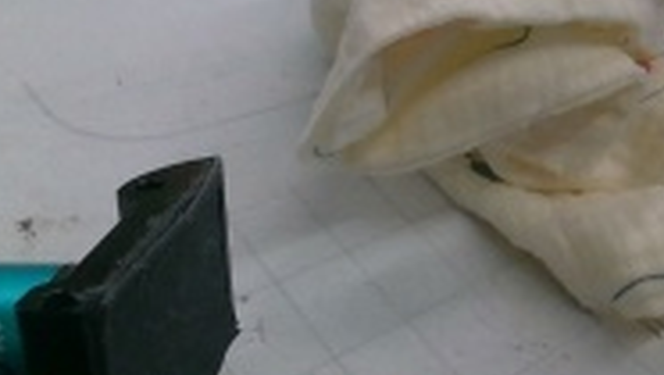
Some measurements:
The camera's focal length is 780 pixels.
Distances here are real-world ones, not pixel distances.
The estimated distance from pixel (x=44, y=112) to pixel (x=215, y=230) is 13.7 cm.
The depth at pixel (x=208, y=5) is 26.7 cm.
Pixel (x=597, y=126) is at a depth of 18.0 cm.
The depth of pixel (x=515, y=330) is 17.6 cm.
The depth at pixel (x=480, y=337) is 17.4 cm.
